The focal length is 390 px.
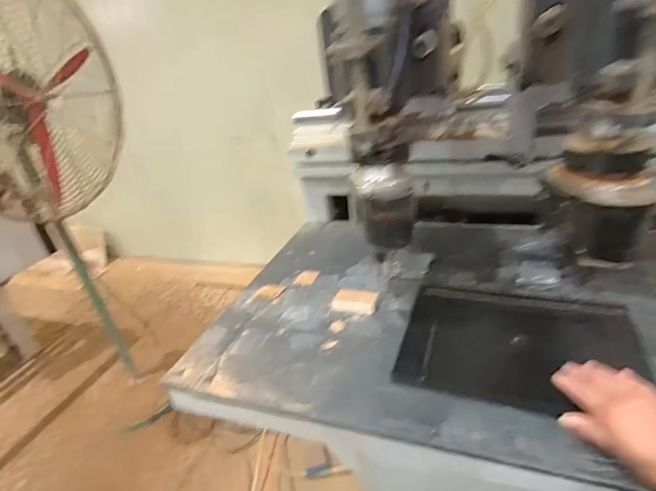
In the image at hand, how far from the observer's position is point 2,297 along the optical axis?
1.672 meters

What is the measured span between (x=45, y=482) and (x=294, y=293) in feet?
3.990

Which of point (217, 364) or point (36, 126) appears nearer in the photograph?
point (217, 364)

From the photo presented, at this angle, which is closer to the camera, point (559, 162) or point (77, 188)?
point (559, 162)

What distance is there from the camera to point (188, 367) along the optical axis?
56.0cm

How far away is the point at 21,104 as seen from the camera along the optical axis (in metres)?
1.028

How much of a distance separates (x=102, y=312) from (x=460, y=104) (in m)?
1.354

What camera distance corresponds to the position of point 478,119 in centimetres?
76.8

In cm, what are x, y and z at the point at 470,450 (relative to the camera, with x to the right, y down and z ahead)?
(15.1, 21.7, 40.7)

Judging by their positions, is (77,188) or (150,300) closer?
(77,188)

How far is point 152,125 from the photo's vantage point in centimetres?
226.8

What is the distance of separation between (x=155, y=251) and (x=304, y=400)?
248.3 centimetres

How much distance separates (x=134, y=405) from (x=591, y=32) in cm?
167.9

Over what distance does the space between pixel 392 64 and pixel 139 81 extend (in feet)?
6.819

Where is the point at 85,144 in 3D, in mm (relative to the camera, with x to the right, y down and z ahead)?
(-775, -322, 1229)

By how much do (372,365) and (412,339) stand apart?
0.234ft

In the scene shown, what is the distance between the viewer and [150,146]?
2.296m

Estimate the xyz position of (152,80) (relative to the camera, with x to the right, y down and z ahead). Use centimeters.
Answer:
(-95.9, -90.5, 210.6)

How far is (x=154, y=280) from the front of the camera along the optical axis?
97.11 inches

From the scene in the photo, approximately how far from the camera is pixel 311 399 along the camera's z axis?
0.482 metres

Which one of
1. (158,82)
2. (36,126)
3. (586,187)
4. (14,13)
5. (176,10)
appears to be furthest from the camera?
(158,82)

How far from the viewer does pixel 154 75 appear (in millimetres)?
2097

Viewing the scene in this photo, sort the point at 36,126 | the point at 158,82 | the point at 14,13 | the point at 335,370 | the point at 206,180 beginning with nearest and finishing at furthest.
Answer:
1. the point at 335,370
2. the point at 14,13
3. the point at 36,126
4. the point at 158,82
5. the point at 206,180
